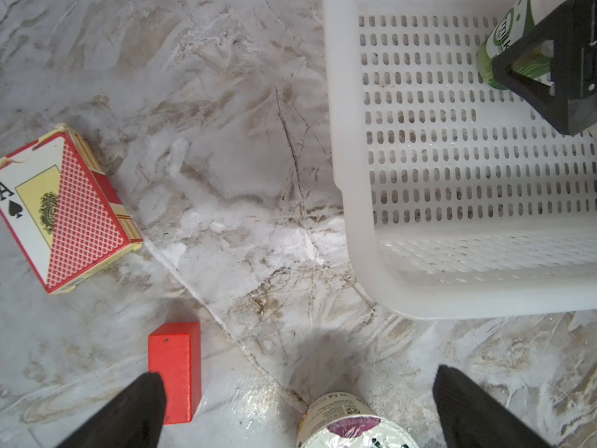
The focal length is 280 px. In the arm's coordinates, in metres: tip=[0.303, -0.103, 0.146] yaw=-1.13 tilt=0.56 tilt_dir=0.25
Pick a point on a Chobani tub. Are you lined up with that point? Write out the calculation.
Chobani tub: at (345, 435)
Going straight down, the gripper lands at: (281, 305)
Offset right in the picture ≈ 0.037 m
Offset up in the picture ≈ -0.064 m
Picture right, in the arm's axes = (cos(yaw), sin(yaw)) = (cos(-1.13), sin(-1.13)) = (0.427, -0.904)
Picture up, in the arm's axes = (-sin(yaw), cos(yaw)) = (0.904, 0.427)
Move = offset right × picture right + offset up × picture up = 0.037 × (0.427, -0.904) + (-0.064) × (0.904, 0.427) = (-0.042, -0.061) m
Target = tip + move = (0.303, -0.103) + (-0.042, -0.061) = (0.261, -0.164) m
Length of the move = √((-0.042)² + (-0.061)²) = 0.074 m
Lined up (within 0.02 m)? 0.074 ≥ 0.02, so no
